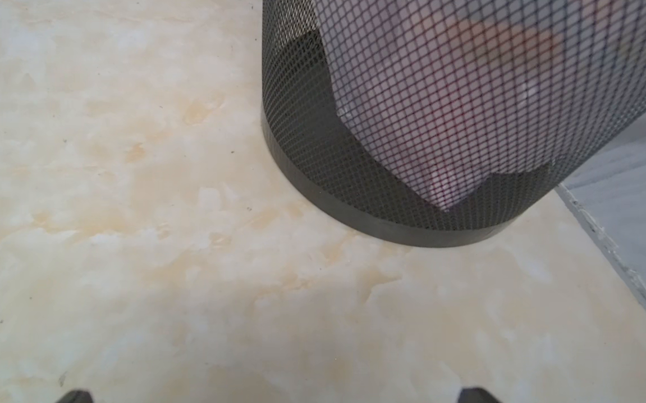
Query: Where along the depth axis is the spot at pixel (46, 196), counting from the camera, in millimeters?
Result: Around 182 millimeters
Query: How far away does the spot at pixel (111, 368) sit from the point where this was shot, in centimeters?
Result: Around 15 centimeters
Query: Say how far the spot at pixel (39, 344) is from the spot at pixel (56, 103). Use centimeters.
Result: Around 14 centimeters
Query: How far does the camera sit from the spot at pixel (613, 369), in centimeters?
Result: Around 20 centimeters
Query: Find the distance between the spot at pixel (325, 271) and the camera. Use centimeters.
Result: Around 20 centimeters
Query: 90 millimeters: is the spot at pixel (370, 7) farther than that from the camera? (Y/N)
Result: Y
